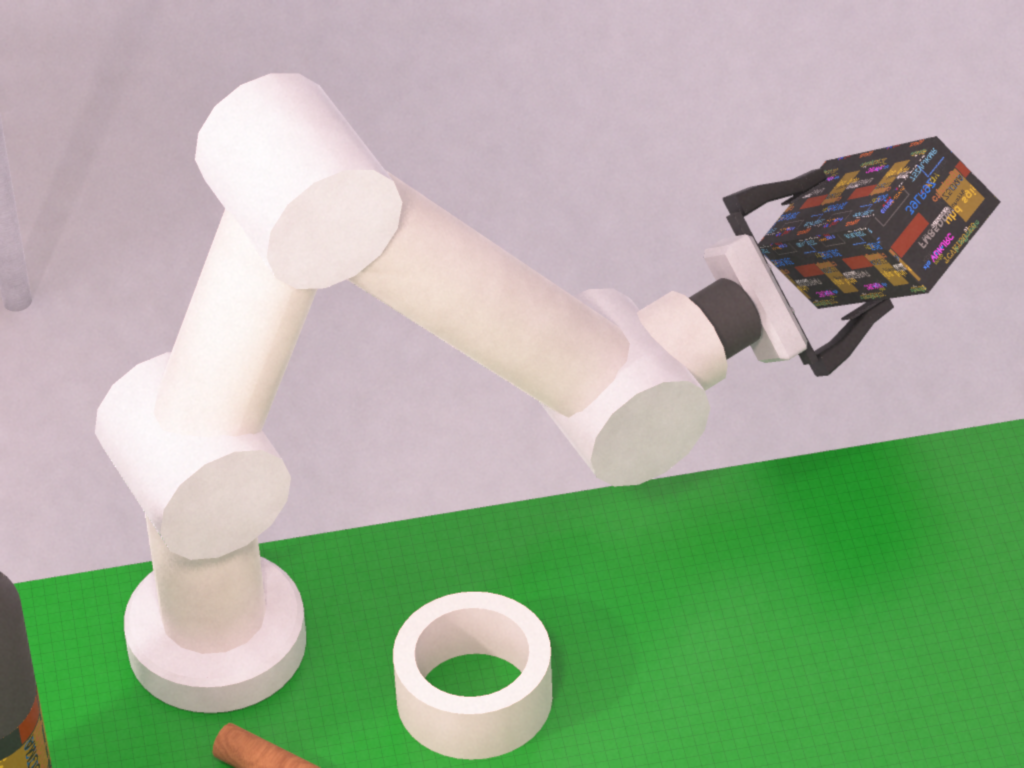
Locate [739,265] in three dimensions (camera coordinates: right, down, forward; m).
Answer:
(0.154, -0.080, 2.668)

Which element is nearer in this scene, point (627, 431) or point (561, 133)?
point (627, 431)

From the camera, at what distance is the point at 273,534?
11.636 feet

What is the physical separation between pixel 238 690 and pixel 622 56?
58.67 inches

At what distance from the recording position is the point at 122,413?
251.2 cm

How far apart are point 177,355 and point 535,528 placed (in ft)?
1.203

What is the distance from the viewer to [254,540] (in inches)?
101.59

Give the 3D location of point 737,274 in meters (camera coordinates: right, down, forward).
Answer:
(0.153, -0.074, 2.670)

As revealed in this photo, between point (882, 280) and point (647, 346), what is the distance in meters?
0.181

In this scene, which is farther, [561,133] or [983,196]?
[561,133]

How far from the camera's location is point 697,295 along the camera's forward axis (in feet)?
8.767

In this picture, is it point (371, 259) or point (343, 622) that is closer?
point (371, 259)

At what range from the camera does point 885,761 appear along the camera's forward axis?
8.480ft

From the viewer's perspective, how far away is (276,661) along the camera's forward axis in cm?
261.7

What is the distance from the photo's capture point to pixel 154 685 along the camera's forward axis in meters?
2.626

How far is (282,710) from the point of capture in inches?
103.50

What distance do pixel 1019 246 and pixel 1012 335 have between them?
0.391ft
